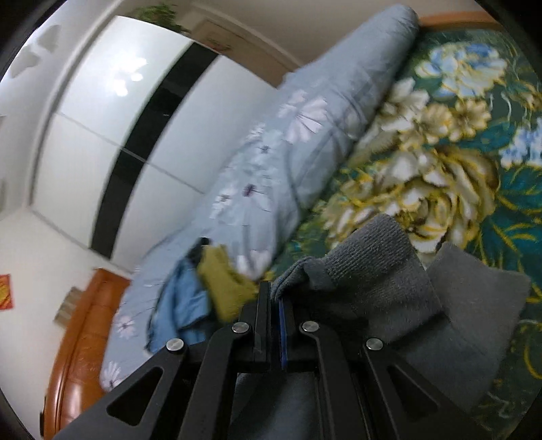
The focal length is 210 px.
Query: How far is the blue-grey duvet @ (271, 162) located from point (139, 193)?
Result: 155.4cm.
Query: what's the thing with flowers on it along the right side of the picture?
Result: it's a green floral-patterned fabric cover.
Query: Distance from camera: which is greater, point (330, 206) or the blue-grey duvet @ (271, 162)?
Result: The blue-grey duvet @ (271, 162).
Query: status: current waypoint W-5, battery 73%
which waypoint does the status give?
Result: waypoint W-5
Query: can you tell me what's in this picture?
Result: it's a tilted view of a bedroom, with crumpled clothes and bedding on a bed and a black gripper at the bottom of the frame.
